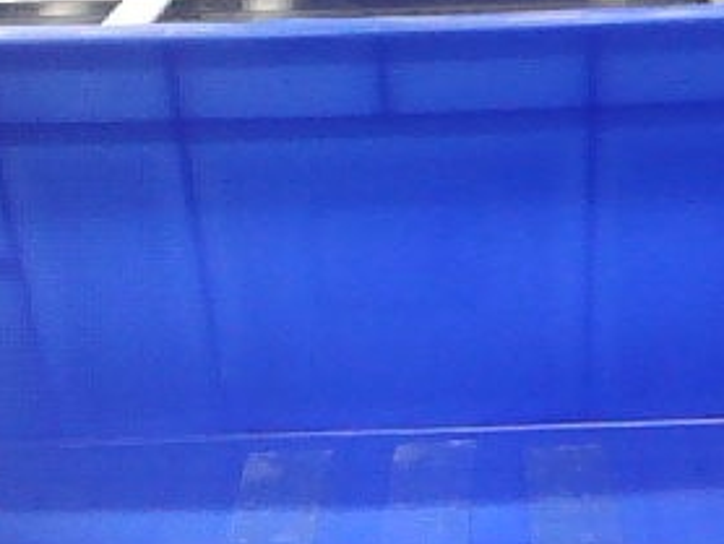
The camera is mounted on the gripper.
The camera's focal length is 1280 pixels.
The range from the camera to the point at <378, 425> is 19.2 in.
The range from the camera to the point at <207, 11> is 44.6 in.
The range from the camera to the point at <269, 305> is 18.4 in.
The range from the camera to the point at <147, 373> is 19.1 in.
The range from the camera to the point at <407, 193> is 17.5 in.
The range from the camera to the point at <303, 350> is 18.7 in.
